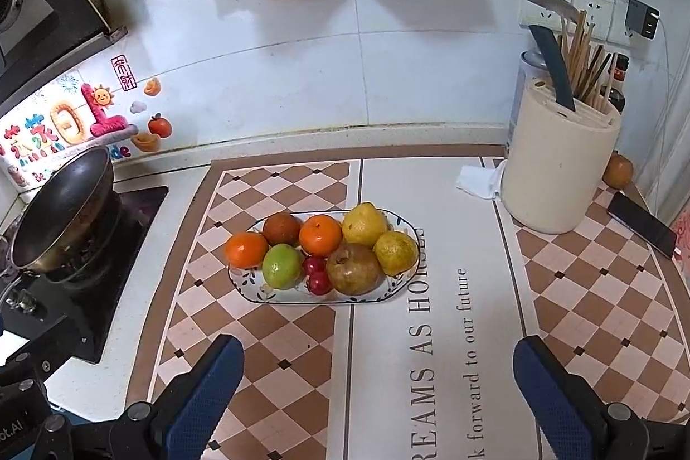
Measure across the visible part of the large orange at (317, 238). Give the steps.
True size ~ 5.9 cm
Opposite edges: (306, 251), (334, 219)
Size in the image = sqrt((334 - 306)**2 + (251 - 219)**2) = 43 px
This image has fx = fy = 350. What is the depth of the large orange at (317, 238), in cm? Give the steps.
Depth = focal length * true size / size in the image = 350 * 5.9 / 43 = 48.0 cm
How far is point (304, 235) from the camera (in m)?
0.466
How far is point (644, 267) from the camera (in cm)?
44.2
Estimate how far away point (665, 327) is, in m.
0.375
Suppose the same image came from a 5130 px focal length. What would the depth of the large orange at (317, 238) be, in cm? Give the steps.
Depth = focal length * true size / size in the image = 5130 * 5.9 / 43 = 703.9 cm
